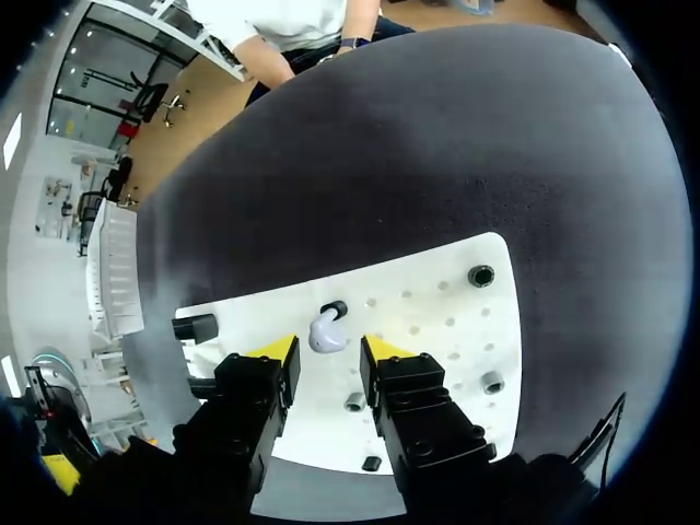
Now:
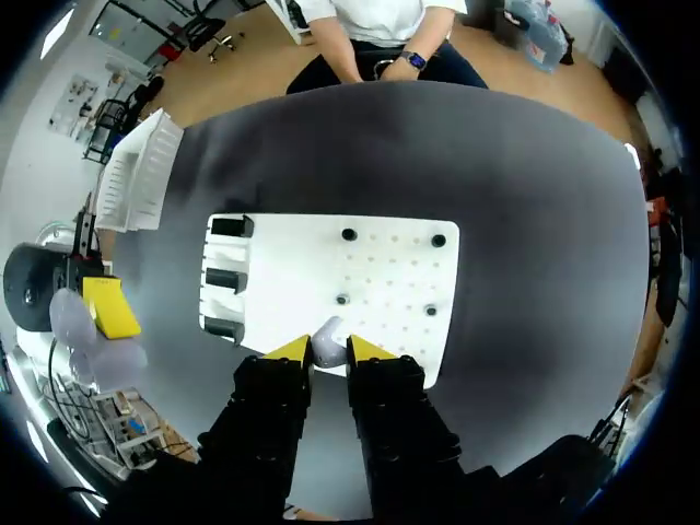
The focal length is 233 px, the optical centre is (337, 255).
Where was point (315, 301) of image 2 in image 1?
[322, 405]
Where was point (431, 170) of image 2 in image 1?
[428, 159]
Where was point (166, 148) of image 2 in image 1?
[123, 238]
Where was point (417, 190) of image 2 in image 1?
[418, 200]
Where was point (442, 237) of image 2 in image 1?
[485, 270]
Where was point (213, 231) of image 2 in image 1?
[177, 335]
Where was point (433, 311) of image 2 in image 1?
[498, 385]
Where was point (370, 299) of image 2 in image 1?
hidden
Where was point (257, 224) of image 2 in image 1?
[220, 318]
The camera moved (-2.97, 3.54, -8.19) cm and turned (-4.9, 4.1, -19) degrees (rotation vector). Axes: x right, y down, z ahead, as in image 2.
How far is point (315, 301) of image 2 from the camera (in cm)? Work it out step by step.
Same point in image 1: (322, 405)
Lens distortion: too large to triangulate
Depth ≈ 22.2 cm
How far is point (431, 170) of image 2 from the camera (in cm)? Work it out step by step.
Same point in image 1: (428, 159)
Lens distortion: too large to triangulate
Depth ≈ 20.3 cm
